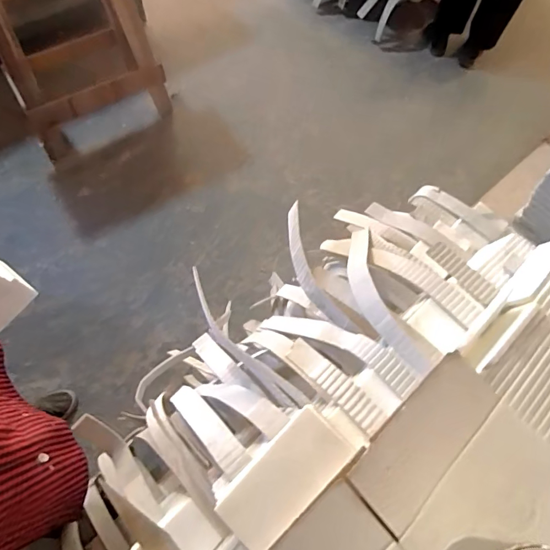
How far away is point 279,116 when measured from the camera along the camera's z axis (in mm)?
1924

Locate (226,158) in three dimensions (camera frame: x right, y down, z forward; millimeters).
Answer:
(-192, -458, 1645)

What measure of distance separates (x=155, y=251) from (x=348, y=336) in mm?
923

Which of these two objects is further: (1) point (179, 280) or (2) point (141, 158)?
(2) point (141, 158)

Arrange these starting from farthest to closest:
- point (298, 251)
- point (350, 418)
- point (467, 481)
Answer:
point (298, 251), point (350, 418), point (467, 481)

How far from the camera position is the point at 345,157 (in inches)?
70.04

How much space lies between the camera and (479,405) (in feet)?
1.647

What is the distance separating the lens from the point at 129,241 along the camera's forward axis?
55.26 inches

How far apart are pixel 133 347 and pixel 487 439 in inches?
39.99

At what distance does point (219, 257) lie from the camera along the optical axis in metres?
1.429

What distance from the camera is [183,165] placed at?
5.240ft

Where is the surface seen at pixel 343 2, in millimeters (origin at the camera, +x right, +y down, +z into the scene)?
(321, -1290, 1984)

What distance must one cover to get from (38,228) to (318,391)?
1.203 meters

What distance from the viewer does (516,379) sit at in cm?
52.9

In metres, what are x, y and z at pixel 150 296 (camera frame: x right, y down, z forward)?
(-0.398, 0.067, 1.334)

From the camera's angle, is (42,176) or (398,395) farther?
(42,176)

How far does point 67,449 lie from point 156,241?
31.10 inches

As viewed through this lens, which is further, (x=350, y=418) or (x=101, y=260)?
(x=101, y=260)

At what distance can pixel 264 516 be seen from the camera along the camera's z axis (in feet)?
1.467

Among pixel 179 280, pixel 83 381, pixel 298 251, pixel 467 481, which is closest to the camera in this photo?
pixel 467 481

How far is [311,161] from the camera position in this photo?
1.737 m

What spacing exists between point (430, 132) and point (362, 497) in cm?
173.0

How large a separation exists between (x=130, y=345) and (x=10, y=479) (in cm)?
73.4
